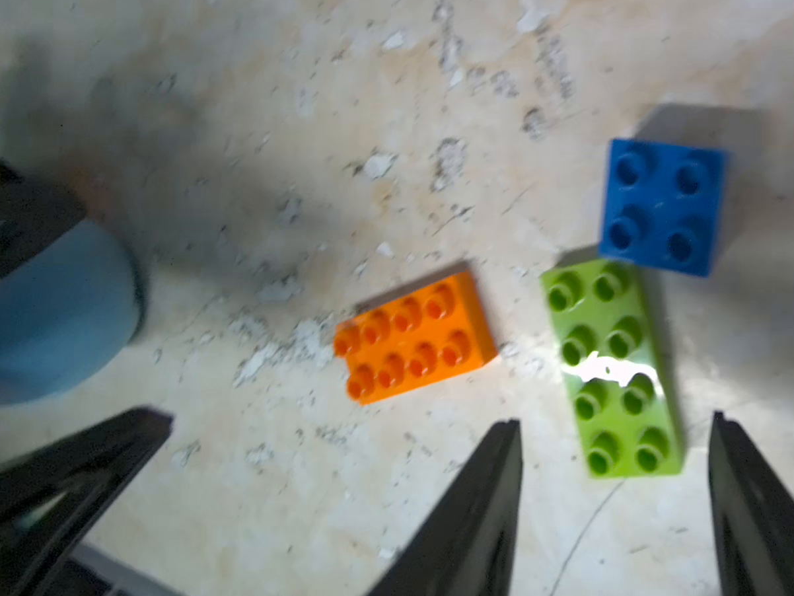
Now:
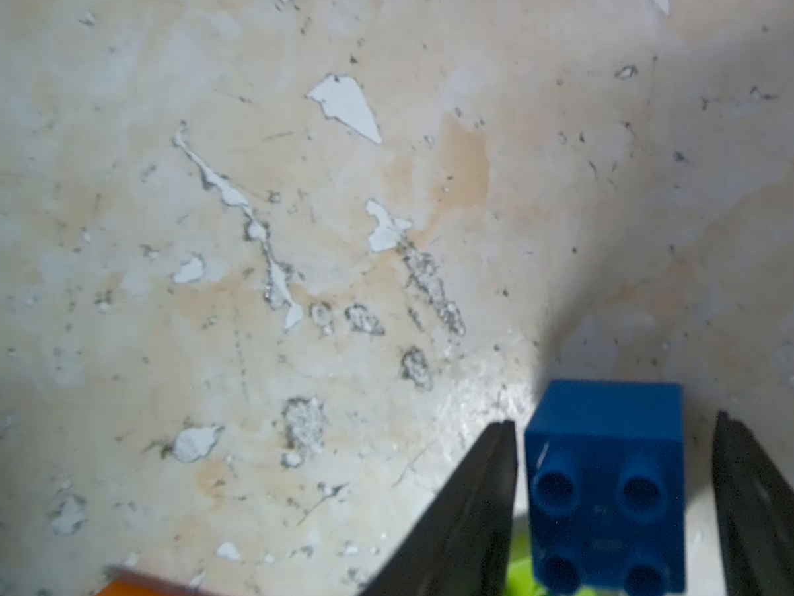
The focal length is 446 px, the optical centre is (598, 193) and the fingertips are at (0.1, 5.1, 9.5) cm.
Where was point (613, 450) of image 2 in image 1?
[676, 150]
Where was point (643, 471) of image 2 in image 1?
[692, 164]
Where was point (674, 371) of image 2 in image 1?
[728, 142]
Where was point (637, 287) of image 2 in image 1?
[709, 71]
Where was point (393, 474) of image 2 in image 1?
[505, 203]
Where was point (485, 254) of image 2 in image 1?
[598, 38]
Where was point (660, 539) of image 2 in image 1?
[696, 216]
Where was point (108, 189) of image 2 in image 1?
out of view
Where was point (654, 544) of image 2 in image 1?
[690, 220]
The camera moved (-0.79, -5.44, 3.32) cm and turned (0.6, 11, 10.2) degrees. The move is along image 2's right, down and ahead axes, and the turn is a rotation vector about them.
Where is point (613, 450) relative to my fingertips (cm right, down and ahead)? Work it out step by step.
Match in image 1: (676, 150)
Lens distortion: small
Without the rotation = (676, 150) rotated by (-0.6, -11, -10.2) degrees = (582, 150)
Parallax in y = 150 - 450 = -300 px
Pixels from centre = 150 - 193 = -43 px
Depth = (focal length * move down - pixels from centre * move ahead) / parallax = (446 * (-5.44) - (-43) * 3.32) / (-300) = (-2426.24 - (-142.76)) / (-300) = -2283.48 / (-300) = 7.6 cm
Right of the camera ~ 0.2 cm
Down from the camera ~ 4.1 cm
Offset = (right, down, depth) - fingertips = (0.2, 4.1, 7.6) - (0.1, 5.1, 9.5) = (0.1, -1.0, -1.9) cm
Between the fingers? maybe
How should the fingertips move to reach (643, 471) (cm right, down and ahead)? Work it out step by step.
Match in image 1: (692, 164)
Lens distortion: small
Without the rotation = (692, 164) rotated by (-0.6, -11, -10.2) degrees = (599, 161)
Parallax in y = 161 - 471 = -310 px
Pixels from centre = 161 - 193 = -32 px
Depth = (focal length * move down - pixels from centre * move ahead) / parallax = (446 * (-5.44) - (-32) * 3.32) / (-310) = (-2426.24 - (-106.24)) / (-310) = -2320 / (-310) = 7.5 cm
Right of the camera ~ 0.7 cm
Down from the camera ~ 4.4 cm
Offset = (right, down, depth) - fingertips = (0.7, 4.4, 7.5) - (0.1, 5.1, 9.5) = (0.6, -0.7, -2.0) cm
Between the fingers? maybe
